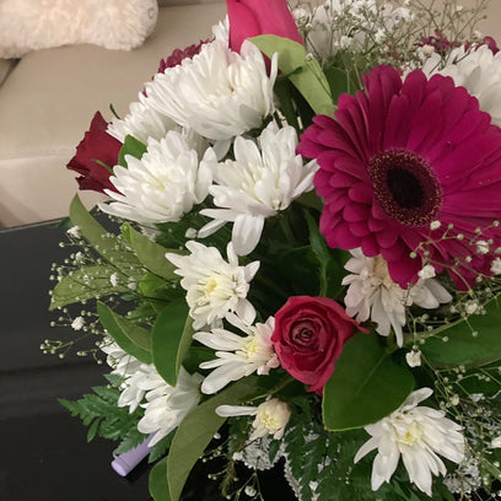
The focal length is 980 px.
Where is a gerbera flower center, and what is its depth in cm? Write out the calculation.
Location: (405, 187)
Edges: (380, 154), (431, 220)
Apparent size = √((431 - 380)² + (220 - 154)²) = 83 px
Actual size ≈ 3.9 cm
Depth = focal length · actual size / apparent size = 980 · 3.9 / 83 = 46.0 cm
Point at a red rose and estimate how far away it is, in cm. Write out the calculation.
Location: (311, 338)
Edges: (310, 389), (317, 297)
Apparent size = √((317 - 310)² + (389 - 297)²) = 92 px
Actual size ≈ 4.1 cm
Depth = focal length · actual size / apparent size = 980 · 4.1 / 92 = 43.7 cm
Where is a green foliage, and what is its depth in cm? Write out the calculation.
Location: (200, 437)
Edges: (154, 499), (248, 377)
Apparent size = √((248 - 154)² + (499 - 377)²) = 154 px
Actual size ≈ 7.5 cm
Depth = focal length · actual size / apparent size = 980 · 7.5 / 154 = 47.7 cm
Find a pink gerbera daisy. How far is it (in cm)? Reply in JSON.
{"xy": [415, 177], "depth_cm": 45.2}
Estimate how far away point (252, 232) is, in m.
0.439
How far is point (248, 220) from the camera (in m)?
0.439
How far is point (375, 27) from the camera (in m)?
0.535
